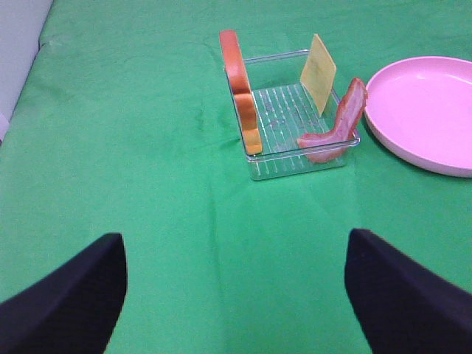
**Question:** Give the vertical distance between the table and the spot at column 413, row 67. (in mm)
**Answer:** Its height is 23mm.

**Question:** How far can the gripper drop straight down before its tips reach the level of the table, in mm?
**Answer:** The drop is 247mm.

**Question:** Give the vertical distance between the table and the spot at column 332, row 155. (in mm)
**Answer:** It's 17mm up.

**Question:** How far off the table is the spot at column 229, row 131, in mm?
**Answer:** Its height is 0mm.

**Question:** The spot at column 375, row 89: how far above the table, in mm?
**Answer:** Its height is 21mm.

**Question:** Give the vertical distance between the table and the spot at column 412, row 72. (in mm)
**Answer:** It's 17mm up.

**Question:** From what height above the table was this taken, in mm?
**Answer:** It's 360mm up.

